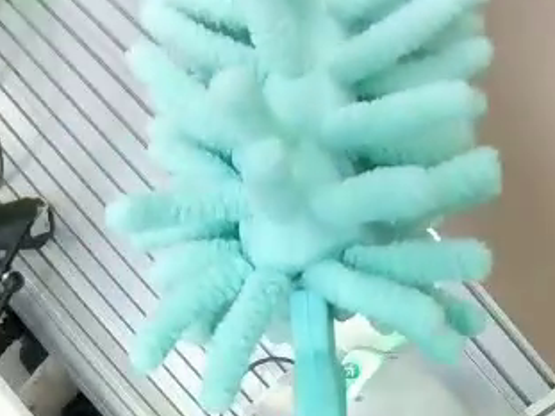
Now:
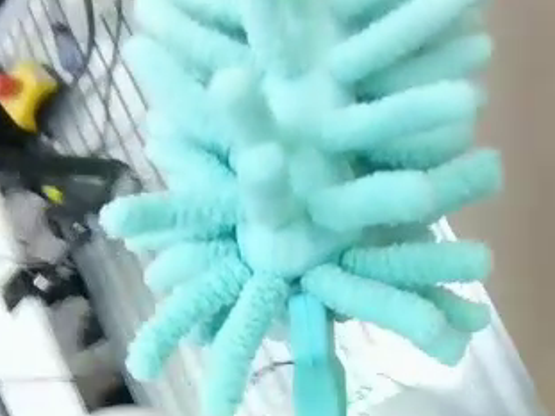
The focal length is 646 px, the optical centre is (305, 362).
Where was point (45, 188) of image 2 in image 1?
out of view
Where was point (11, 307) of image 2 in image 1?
out of view
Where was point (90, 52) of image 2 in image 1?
out of view
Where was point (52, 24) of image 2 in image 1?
out of view
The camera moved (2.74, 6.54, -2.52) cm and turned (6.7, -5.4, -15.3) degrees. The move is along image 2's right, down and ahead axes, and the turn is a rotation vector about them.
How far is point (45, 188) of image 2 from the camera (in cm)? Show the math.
Same point in image 1: out of view, so can't triangulate
Depth by eye ≈ 83.4 cm
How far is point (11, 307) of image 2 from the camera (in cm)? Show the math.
Same point in image 1: out of view, so can't triangulate
Depth by eye ≈ 77.9 cm
